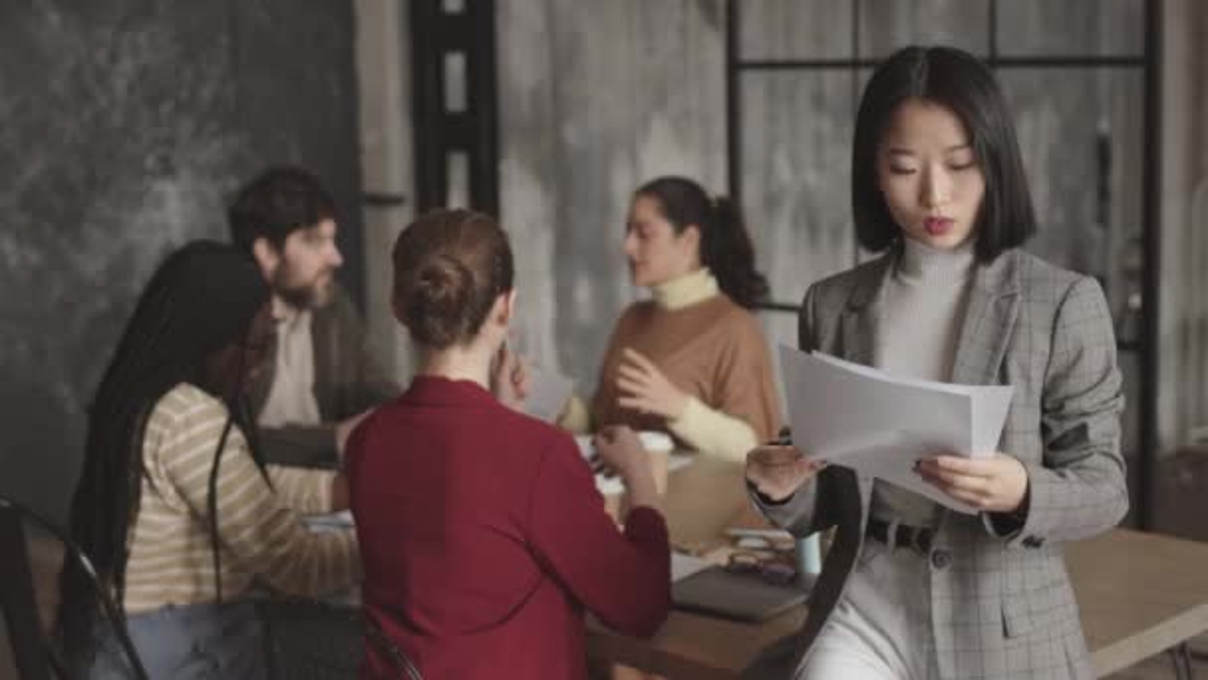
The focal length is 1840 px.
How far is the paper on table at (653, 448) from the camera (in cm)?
366.2
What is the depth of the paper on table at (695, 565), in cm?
293.4
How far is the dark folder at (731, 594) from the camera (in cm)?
273.2
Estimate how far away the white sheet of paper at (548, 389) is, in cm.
330.9
